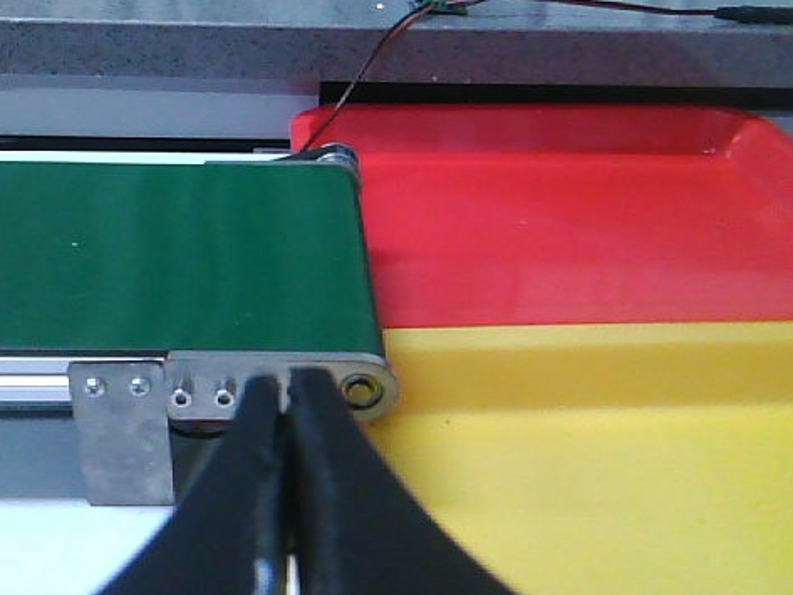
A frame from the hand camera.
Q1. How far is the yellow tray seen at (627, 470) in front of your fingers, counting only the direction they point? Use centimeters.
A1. ~17.7 cm

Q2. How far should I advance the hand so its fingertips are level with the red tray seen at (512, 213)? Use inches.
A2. ~15.3 in

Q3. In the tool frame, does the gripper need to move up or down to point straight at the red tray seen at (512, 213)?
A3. down

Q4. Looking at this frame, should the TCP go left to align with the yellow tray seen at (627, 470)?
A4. nope

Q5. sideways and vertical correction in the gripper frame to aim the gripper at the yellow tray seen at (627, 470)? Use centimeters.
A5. 13.3 cm to the right, 14.1 cm down

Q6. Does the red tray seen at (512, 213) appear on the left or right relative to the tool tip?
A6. right

